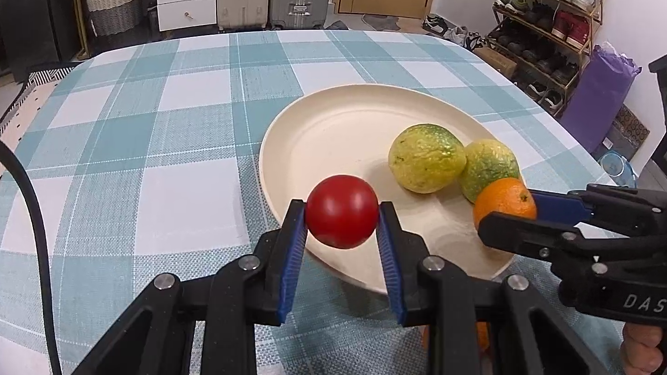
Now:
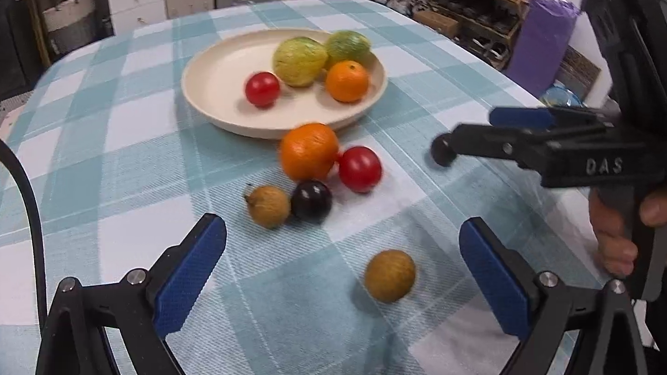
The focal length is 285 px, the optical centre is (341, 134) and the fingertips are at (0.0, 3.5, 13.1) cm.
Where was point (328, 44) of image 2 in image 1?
[470, 152]
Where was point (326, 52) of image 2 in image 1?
[466, 159]
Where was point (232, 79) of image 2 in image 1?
[324, 159]
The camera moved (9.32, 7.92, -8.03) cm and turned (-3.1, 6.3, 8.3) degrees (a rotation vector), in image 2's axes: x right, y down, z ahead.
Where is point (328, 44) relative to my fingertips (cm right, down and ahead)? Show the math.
Match in image 1: (470, 152)
Lens distortion: small
With the camera's turn undone = (470, 152) rotated by (3.1, -6.3, -8.3) degrees = (434, 120)
Shift in x = 434 - 328 = 106 px
Pixels from centre = 434 - 341 = 93 px
Depth = (focal length * move right - pixels from centre * move ahead) / shift = (285 * 9.32 - 93 * (-8.03)) / 106 = (2656.2 - (-746.79)) / 106 = 3402.99 / 106 = 32.1 cm
Right of the camera ~ -1.6 cm
Down from the camera ~ -10.5 cm
Offset = (right, down, depth) - fingertips = (-1.6, -10.5, 32.1) - (0.0, 3.5, 13.1) = (-1.6, -14.0, 19.0) cm
Between the fingers? no
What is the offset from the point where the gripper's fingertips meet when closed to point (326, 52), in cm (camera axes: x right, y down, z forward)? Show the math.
Match in image 1: (466, 159)
Lens distortion: small
With the camera's turn undone = (466, 159) rotated by (3.1, -6.3, -8.3) degrees = (431, 128)
Shift in x = 431 - 326 = 105 px
Pixels from centre = 431 - 341 = 90 px
Depth = (focal length * move right - pixels from centre * move ahead) / shift = (285 * 9.32 - 90 * (-8.03)) / 105 = (2656.2 - (-722.7)) / 105 = 3378.9 / 105 = 32.2 cm
Right of the camera ~ -1.7 cm
Down from the camera ~ -9.6 cm
Offset = (right, down, depth) - fingertips = (-1.7, -9.6, 32.2) - (0.0, 3.5, 13.1) = (-1.7, -13.1, 19.1) cm
Between the fingers? no
